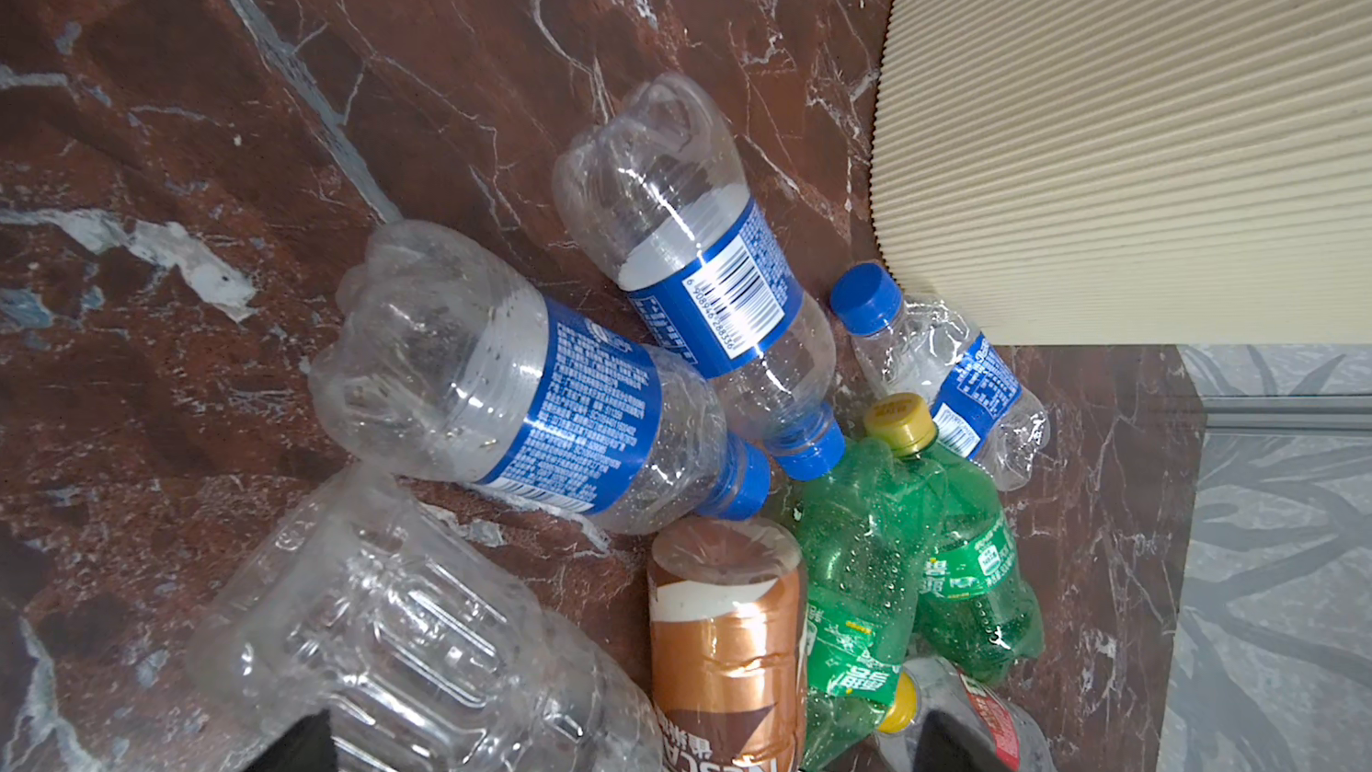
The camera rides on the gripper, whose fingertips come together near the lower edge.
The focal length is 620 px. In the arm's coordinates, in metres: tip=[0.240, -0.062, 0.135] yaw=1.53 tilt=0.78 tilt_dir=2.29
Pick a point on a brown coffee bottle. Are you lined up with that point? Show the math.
Brown coffee bottle: pixel (729, 671)
Where the gripper would land, going straight down: (452, 637)
Gap right in the image ≈ 0.100 m
Gap up in the image ≈ -0.031 m
Image right, in the arm's axes = (cos(yaw), sin(yaw)) = (cos(1.53), sin(1.53)) = (0.041, 0.999)
Image up, in the arm's axes = (-sin(yaw), cos(yaw)) = (-0.999, 0.041)
Move = gap right × image right + gap up × image up = 0.100 × (0.041, 0.999) + (-0.031) × (-0.999, 0.041) = (0.035, 0.099) m
Target = tip + move = (0.240, -0.062) + (0.035, 0.099) = (0.275, 0.037) m
Length of the move = √(0.035² + 0.099²) = 0.105 m
Lined up (within 0.02 m)? 0.105 ≥ 0.02, so no
